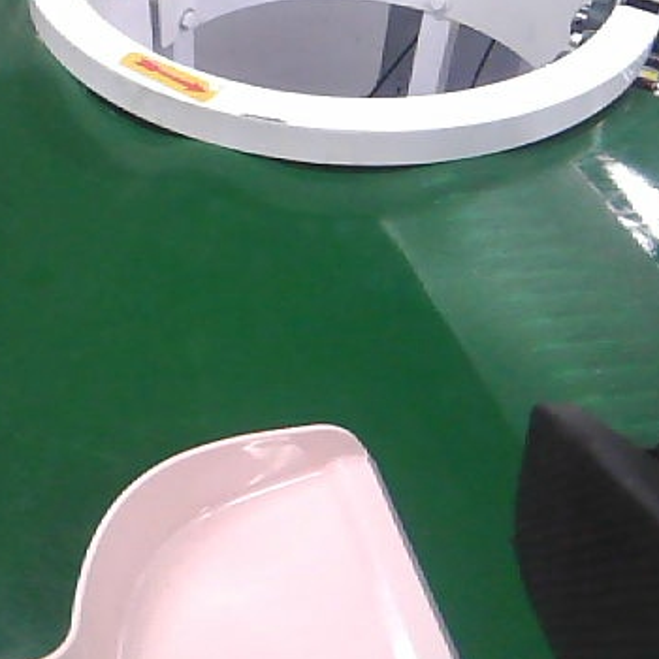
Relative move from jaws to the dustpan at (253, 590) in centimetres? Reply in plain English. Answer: Should be 1.6 centimeters to the right, 24.3 centimeters down and 24.3 centimeters forward.
